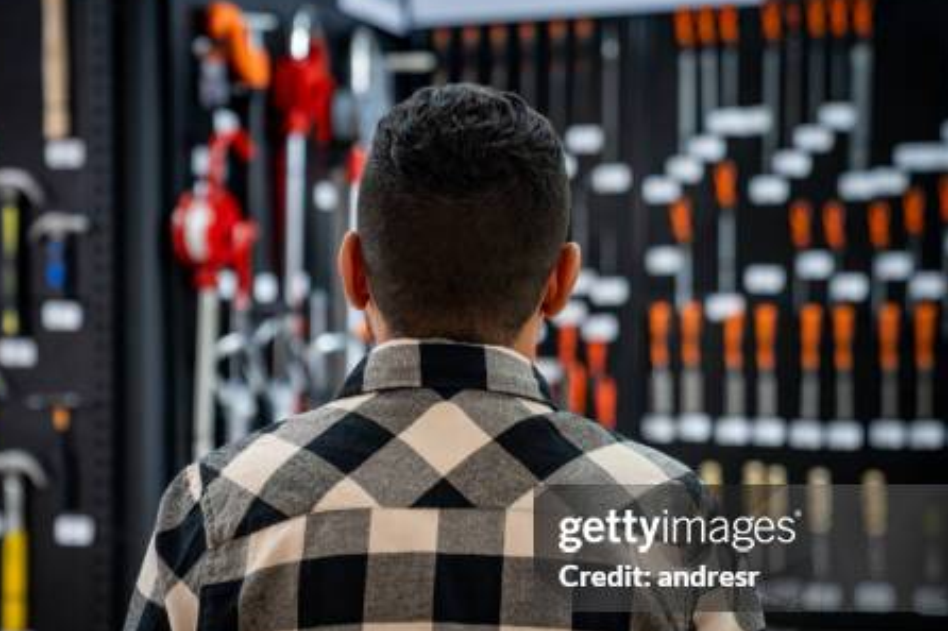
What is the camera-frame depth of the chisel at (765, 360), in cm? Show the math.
Edges: (765, 302), (765, 417)
Actual size parallel to the image plane ≈ 39.3 cm
Size in pixels = 417 − 302 = 115 px
Focal length ≈ 1280 px
Depth = focal length × actual size ÷ size in pixels = 1280 × 39.3 ÷ 115 = 437.4 cm
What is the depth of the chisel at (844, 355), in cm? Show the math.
Edges: (843, 303), (842, 420)
Actual size parallel to the image plane ≈ 39.1 cm
Size in pixels = √((843 − 842)² + (420 − 303)²) = 117 px
Depth = focal length × actual size ÷ size in pixels = 1280 × 39.1 ÷ 117 = 427.8 cm
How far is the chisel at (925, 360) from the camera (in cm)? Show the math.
Edges: (925, 301), (925, 419)
Actual size parallel to the image plane ≈ 38.8 cm
Size in pixels = 419 − 301 = 118 px
Depth = focal length × actual size ÷ size in pixels = 1280 × 38.8 ÷ 118 = 420.9 cm
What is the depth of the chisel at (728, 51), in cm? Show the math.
Edges: (728, 6), (731, 106)
Actual size parallel to the image plane ≈ 34.1 cm
Size in pixels = √((731 − 728)² + (106 − 6)²) = 100 px
Depth = focal length × actual size ÷ size in pixels = 1280 × 34.1 ÷ 100 = 436.5 cm
